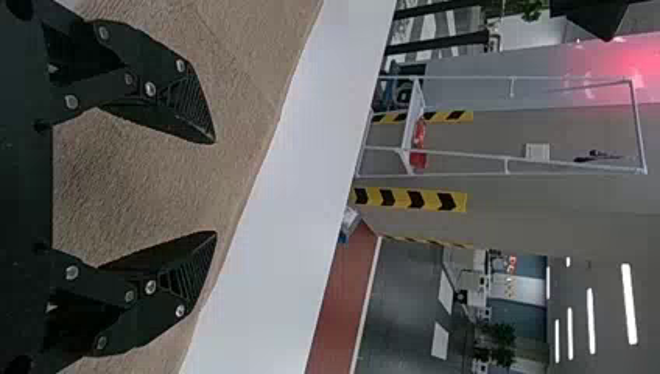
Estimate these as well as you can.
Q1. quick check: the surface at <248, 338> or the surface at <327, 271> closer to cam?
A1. the surface at <248, 338>

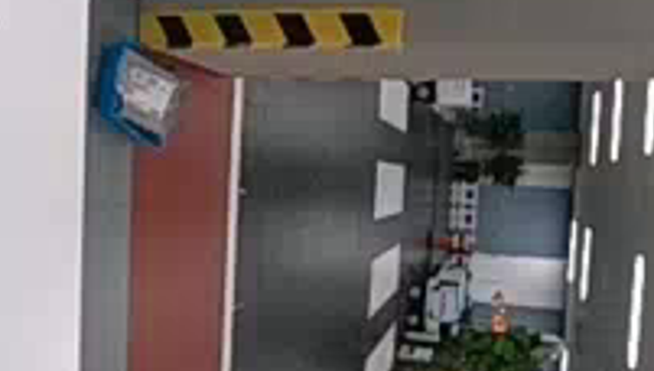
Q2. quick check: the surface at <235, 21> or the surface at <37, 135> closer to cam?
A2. the surface at <37, 135>

